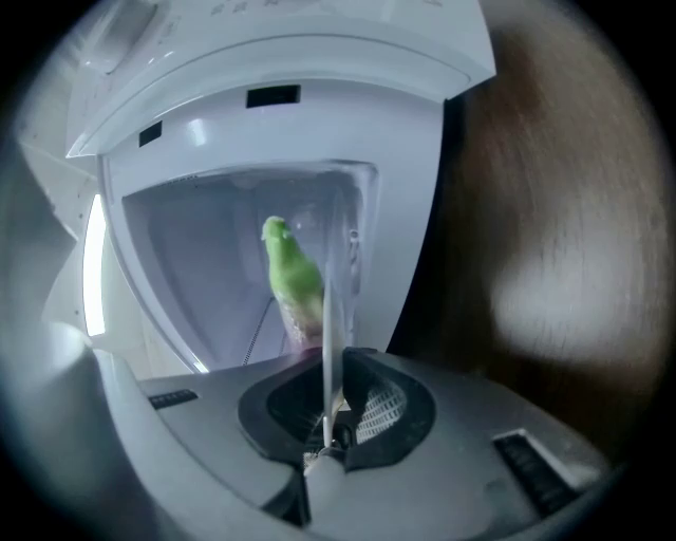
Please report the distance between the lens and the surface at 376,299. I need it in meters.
roughly 0.106 m
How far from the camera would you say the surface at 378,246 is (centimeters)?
roughly 8.7 cm
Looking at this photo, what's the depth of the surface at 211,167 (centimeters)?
roughly 6.2 cm
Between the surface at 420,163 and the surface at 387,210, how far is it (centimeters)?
roughly 2.9 cm
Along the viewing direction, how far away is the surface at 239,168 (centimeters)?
roughly 6.7 cm
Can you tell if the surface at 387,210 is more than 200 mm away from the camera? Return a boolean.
false
